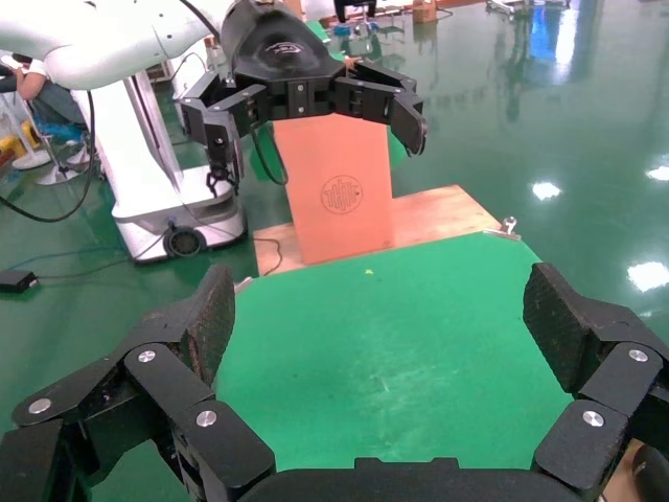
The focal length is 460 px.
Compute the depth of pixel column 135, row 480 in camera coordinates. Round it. I'd estimate 0.52 metres.
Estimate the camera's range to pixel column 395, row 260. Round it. Looks like 0.83 metres.
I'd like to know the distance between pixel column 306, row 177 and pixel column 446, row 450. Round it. That's roughly 0.45 metres.
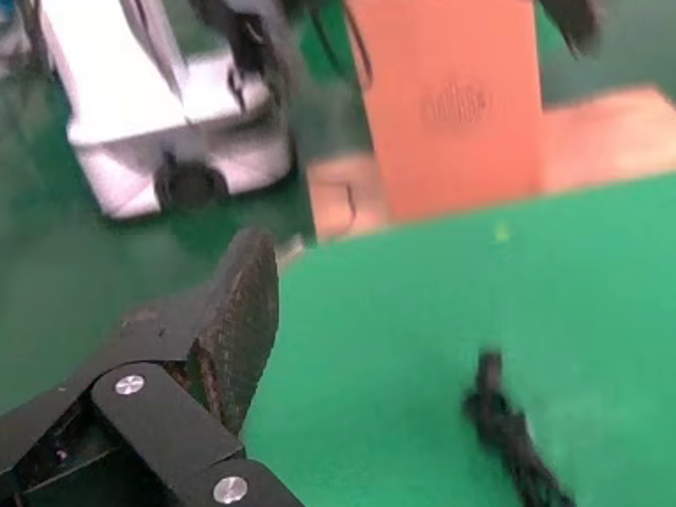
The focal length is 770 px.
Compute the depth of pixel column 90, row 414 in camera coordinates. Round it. I'd estimate 0.11 metres.
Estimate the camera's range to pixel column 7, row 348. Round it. Looks like 0.76 metres.
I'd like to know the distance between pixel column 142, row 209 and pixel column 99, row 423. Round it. That's roughly 0.82 metres.
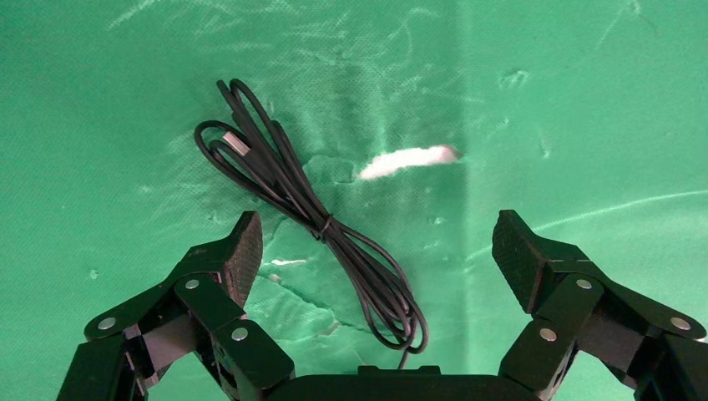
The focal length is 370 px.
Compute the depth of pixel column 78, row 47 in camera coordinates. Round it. I'd estimate 0.13 metres.
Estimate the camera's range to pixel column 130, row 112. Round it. Looks like 0.14 metres.
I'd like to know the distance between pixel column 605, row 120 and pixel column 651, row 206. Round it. That's roughly 0.05 metres.
